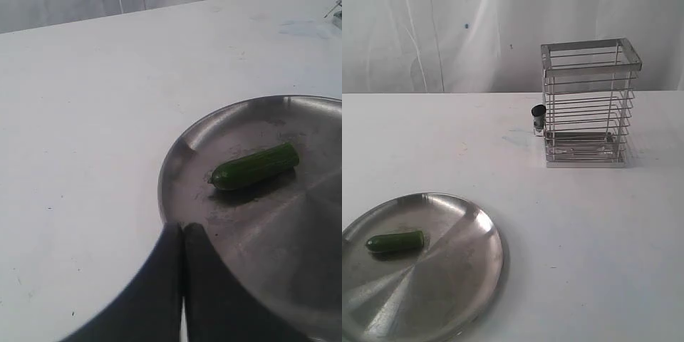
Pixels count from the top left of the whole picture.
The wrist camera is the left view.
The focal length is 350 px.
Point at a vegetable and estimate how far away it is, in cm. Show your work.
Location: (254, 168)
Edges: (210, 183), (298, 155)
Span in pixels = sqrt((298 - 210)**2 + (183 - 155)**2) = 92 px
True span ~ 8.7 cm
Distance = focal length * true span / span in pixels = 350 * 8.7 / 92 = 33.1 cm
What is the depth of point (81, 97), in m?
0.46
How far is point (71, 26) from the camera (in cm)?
66.5
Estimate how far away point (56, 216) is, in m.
0.31
